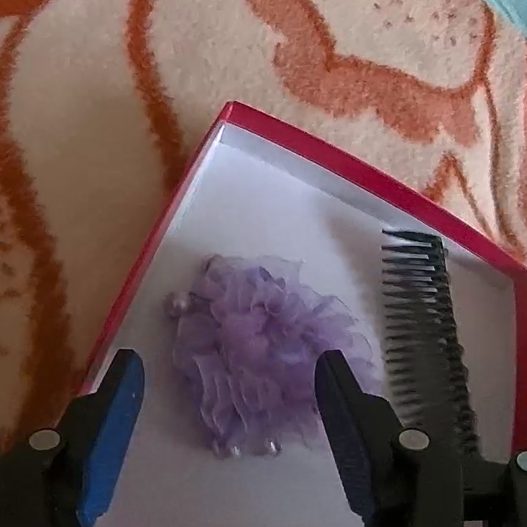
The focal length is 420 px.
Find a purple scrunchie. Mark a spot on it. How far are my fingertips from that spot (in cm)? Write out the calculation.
Where the fingertips would meet: pixel (226, 360), depth ≈ 13.1 cm
Purple scrunchie: pixel (253, 332), depth ≈ 14.0 cm
Forward = object depth - fingertip depth = 14.0 - 13.1 = 0.9 cm
Right of the fingertips ≈ 0.9 cm
Down from the fingertips ≈ -0.7 cm
Total distance = sqrt(forward^2 + right^2 + down^2) = sqrt(0.9^2 + 0.9^2 + (-0.7)^2) = 1.5 cm
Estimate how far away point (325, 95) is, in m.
0.250
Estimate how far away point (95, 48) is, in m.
0.219
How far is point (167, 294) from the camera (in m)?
0.163
